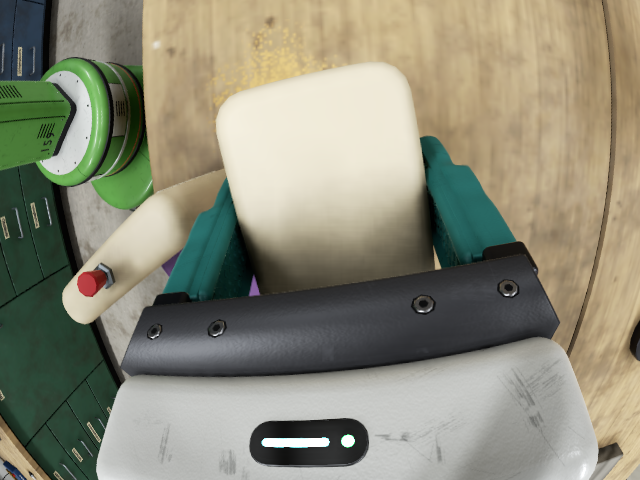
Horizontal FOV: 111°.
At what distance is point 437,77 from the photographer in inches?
10.09

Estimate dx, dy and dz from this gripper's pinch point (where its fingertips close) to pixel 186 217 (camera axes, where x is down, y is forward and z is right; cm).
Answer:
(1.6, 2.1, -8.0)

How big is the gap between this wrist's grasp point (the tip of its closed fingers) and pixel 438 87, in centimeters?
18.1

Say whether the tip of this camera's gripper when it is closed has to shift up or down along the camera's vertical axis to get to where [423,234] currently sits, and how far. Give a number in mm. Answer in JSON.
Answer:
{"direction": "down", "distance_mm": 26}

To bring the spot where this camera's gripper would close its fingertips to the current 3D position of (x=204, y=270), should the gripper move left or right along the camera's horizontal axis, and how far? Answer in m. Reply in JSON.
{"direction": "left", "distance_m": 0.043}

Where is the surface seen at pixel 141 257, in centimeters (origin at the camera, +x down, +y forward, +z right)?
(1.0, 17.4, -10.4)

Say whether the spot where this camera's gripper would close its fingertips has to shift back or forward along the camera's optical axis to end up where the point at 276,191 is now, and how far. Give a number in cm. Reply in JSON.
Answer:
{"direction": "back", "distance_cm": 3.7}

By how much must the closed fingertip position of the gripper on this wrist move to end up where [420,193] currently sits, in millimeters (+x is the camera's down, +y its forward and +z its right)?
(12, -41, 28)

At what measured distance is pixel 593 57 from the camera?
8.69 inches

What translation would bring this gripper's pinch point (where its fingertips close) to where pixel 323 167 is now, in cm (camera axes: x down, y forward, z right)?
(0.4, -4.1, -0.5)

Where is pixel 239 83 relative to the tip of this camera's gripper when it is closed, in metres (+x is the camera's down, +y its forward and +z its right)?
(-0.116, 0.126, -0.081)

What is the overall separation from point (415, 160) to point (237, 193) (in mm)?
64

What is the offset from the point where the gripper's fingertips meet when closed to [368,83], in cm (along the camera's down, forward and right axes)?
(-2.3, -5.2, 0.9)

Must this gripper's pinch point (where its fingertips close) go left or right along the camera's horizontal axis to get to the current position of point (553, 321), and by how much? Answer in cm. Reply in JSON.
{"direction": "right", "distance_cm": 3.7}

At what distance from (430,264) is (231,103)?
0.093m

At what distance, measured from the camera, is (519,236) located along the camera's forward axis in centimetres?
29.4

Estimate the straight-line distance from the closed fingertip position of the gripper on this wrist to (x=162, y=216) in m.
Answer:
0.093

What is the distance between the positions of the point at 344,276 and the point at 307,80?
7.1 centimetres

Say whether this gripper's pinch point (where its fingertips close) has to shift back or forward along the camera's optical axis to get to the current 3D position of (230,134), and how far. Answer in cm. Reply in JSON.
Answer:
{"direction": "back", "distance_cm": 4.2}

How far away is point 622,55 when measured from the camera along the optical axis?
8.30 inches
